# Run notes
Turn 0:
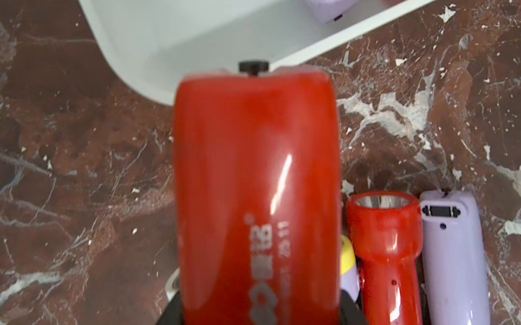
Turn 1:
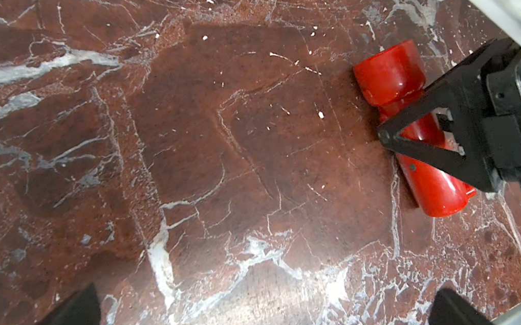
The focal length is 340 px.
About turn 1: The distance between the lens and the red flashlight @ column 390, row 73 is 9 in.
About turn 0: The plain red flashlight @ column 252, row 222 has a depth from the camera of 3 in.
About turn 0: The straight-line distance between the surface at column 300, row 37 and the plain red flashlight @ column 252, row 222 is 8 in.
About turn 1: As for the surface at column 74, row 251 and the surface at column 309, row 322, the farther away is the surface at column 309, row 322.
